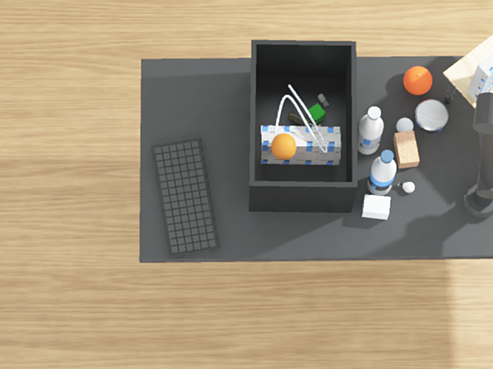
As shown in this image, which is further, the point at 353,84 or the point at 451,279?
the point at 451,279

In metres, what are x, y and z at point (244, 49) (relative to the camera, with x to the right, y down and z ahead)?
(-0.006, -0.426, 4.881)

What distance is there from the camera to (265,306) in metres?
4.633

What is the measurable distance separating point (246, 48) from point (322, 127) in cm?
106.6

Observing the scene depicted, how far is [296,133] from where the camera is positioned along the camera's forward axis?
3.855m

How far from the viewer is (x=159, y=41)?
16.037ft

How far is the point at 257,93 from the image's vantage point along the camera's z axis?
402.2 centimetres

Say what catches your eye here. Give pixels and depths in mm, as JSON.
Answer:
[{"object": "cube", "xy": [316, 113], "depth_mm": 3970}, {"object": "bottle", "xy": [382, 174], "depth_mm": 3796}]

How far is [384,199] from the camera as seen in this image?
12.759 feet

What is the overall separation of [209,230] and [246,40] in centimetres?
114.9

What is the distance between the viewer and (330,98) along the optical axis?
4019mm

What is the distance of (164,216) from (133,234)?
80.2 cm

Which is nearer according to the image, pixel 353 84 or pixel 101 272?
pixel 353 84

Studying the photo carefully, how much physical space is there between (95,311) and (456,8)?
1492mm

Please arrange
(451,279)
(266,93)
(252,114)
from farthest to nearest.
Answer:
(451,279), (266,93), (252,114)

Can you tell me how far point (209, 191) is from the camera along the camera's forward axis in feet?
12.897

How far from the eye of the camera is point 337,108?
4.011 m

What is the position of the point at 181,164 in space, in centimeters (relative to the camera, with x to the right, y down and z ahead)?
(-16.6, -5.2, 395.1)
